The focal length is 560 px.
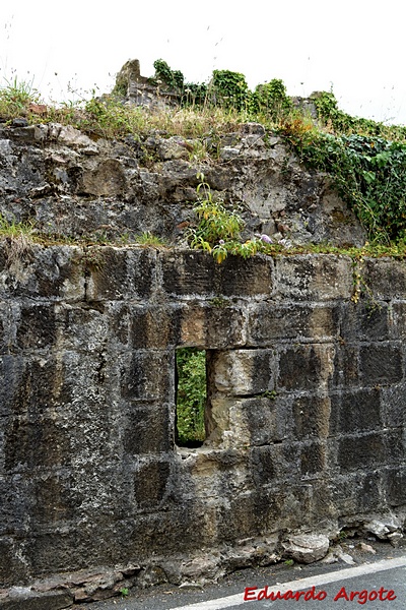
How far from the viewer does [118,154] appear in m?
4.74

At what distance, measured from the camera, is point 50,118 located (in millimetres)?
4652

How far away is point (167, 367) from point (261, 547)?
1.59m

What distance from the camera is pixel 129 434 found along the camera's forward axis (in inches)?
153

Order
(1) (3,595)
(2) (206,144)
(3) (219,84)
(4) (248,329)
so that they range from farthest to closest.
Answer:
(3) (219,84)
(2) (206,144)
(4) (248,329)
(1) (3,595)

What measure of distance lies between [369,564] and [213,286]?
248cm

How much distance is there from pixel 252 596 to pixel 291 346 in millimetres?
1805

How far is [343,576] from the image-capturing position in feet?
13.7

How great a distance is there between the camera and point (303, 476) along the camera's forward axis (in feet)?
14.7

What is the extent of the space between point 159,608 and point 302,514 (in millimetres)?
1386

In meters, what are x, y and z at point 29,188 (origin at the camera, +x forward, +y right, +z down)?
(4.38, -1.34, -0.90)

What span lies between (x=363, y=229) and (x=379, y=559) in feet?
9.67

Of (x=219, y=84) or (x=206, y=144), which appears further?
(x=219, y=84)

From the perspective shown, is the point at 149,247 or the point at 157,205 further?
the point at 157,205

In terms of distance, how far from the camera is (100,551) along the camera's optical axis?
379 cm

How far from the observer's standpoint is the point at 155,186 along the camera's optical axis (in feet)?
15.6

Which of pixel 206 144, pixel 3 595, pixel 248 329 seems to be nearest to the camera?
pixel 3 595

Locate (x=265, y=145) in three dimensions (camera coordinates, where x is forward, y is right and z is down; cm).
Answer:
(528, 58, -149)

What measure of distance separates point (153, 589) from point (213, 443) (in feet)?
3.53

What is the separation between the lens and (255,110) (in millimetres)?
10562

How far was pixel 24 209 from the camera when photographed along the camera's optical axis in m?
4.33

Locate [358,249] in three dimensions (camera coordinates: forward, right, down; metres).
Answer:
(4.93, 1.36, -0.48)

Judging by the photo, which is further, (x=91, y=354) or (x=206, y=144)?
(x=206, y=144)
